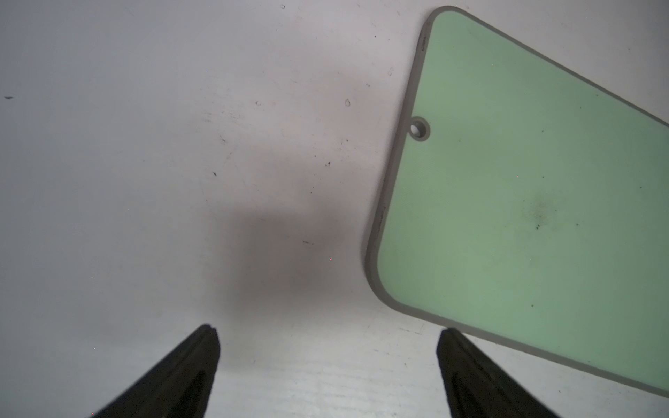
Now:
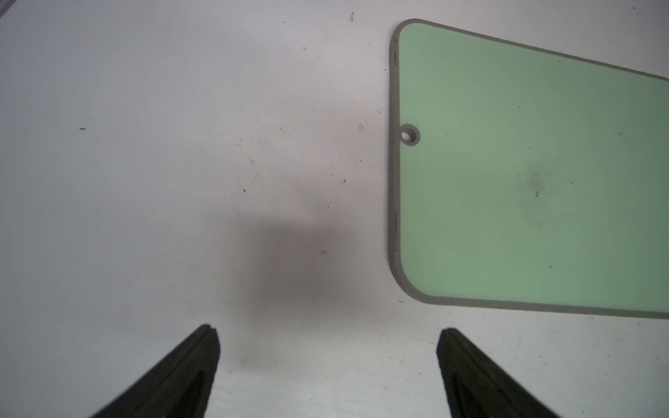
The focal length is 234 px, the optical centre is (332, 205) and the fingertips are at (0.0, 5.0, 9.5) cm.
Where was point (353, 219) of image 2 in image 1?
[337, 207]
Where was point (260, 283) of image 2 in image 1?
[238, 278]
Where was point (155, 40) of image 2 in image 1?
out of view
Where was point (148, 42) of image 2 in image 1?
out of view
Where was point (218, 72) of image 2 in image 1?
[180, 32]
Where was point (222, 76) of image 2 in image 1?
[185, 36]
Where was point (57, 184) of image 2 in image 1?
out of view
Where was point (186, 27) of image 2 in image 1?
out of view
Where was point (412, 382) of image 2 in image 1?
[397, 373]
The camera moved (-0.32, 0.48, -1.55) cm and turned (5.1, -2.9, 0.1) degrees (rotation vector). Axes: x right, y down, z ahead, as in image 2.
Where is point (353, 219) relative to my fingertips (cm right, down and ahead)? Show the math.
In image 1: (337, 207)
Lens distortion: small
Without the rotation = (337, 207) rotated by (-5.1, 2.9, -0.1) degrees = (349, 228)
Shift in y = 228 - 219 = 9 px, too small to triangulate
Depth ≈ 17.2 cm
Right of the camera = (x - centre x) × depth / focal length = (353 - 332) × 17.2 / 234 = 1.5 cm
Down from the camera = (y - centre y) × depth / focal length = (219 - 205) × 17.2 / 234 = 1.0 cm
From the fingertips = (right, down, depth) - fingertips = (1.5, 1.0, 17.2) - (0.0, 5.0, 9.5) = (1.5, -4.0, 7.7) cm
Would the fingertips close on that exact spot? no
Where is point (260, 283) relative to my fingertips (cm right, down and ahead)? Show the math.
In image 1: (238, 278)
Lens distortion: small
Without the rotation = (238, 278) rotated by (-5.1, 2.9, -0.1) degrees = (249, 300)
Shift in y = 300 - 283 = 17 px
Pixels from centre = 300 - 205 = 95 px
Depth = (focal length × move down - pixels from centre × move ahead) / shift = (234 × 0.48 - 95 × (-1.55)) / 17 = (112.32 - (-147.25)) / 17 = 259.57 / 17 = 15.3 cm
Right of the camera ≈ -4.7 cm
Down from the camera ≈ 4.8 cm
From the fingertips = (right, down, depth) - fingertips = (-4.7, 4.8, 15.3) - (0.0, 5.0, 9.5) = (-4.7, -0.2, 5.8) cm
Would the fingertips close on that exact spot? no
